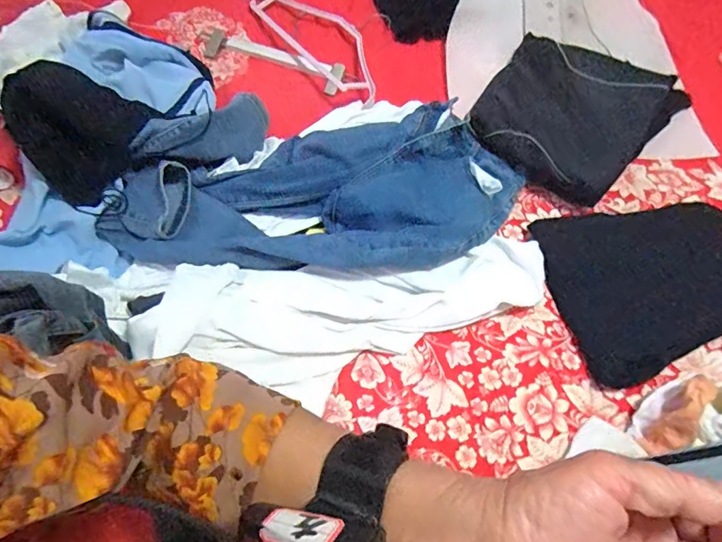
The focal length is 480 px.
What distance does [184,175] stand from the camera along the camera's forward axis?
2.177 feet

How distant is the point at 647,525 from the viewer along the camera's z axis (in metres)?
0.228

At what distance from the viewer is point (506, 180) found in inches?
30.55

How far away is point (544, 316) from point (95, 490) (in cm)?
58.2

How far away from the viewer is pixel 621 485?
0.209 meters

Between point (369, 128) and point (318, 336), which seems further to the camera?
point (369, 128)

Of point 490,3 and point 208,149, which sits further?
point 490,3

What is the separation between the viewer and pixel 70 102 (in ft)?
2.347

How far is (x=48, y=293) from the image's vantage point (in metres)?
0.529

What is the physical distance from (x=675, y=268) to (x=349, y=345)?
46.5 centimetres

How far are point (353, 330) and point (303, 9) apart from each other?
685mm

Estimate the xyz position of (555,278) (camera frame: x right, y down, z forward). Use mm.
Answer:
(277, 11, 700)

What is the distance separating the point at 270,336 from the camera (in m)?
0.586

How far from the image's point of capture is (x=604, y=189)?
0.781 metres

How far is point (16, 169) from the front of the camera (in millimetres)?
701

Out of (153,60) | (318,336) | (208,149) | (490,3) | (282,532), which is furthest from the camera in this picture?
(490,3)

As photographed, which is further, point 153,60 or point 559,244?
point 153,60

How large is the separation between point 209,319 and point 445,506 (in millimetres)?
407

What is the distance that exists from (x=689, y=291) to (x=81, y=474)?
0.729 meters

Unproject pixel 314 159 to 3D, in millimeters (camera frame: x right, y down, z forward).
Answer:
(-66, -157, 680)

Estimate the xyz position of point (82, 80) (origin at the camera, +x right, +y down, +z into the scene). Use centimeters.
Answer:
(-41.6, -28.4, 70.8)

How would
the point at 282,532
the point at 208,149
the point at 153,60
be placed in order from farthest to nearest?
the point at 153,60, the point at 208,149, the point at 282,532

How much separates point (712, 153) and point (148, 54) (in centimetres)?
97.4
